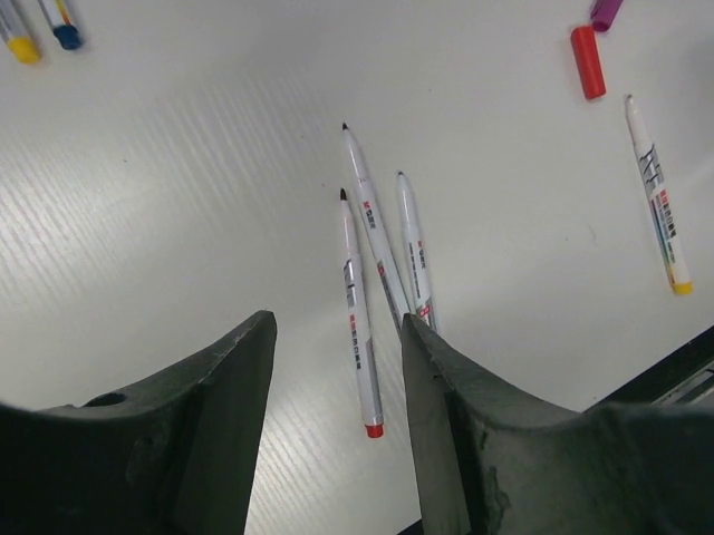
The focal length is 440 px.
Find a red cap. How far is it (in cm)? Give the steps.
Location: (584, 36)
Edge pixels: (581, 27), (595, 97)
Size in the image = √((595 - 581)² + (97 - 27)²) = 71 px
True size ≈ 4.2 cm
Depth = focal length · true size / size in the image = 440 · 4.2 / 71 = 26.0 cm
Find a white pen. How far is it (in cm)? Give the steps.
Location: (645, 153)
Edge pixels: (629, 94), (684, 294)
Size in the image = √((684 - 629)² + (294 - 94)²) = 207 px
True size ≈ 13.2 cm
Depth = focal length · true size / size in the image = 440 · 13.2 / 207 = 28.1 cm
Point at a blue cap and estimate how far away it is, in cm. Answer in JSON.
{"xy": [68, 33], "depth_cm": 20.5}
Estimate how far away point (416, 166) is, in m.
0.246
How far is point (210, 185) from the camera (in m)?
0.224
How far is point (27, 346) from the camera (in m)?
0.208
